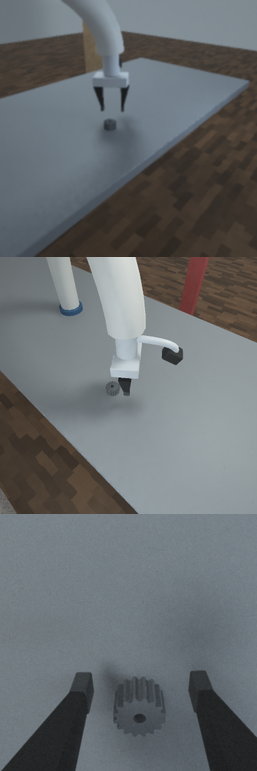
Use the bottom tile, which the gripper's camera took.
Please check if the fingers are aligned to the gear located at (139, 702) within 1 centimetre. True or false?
false
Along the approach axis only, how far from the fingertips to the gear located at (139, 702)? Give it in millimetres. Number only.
14
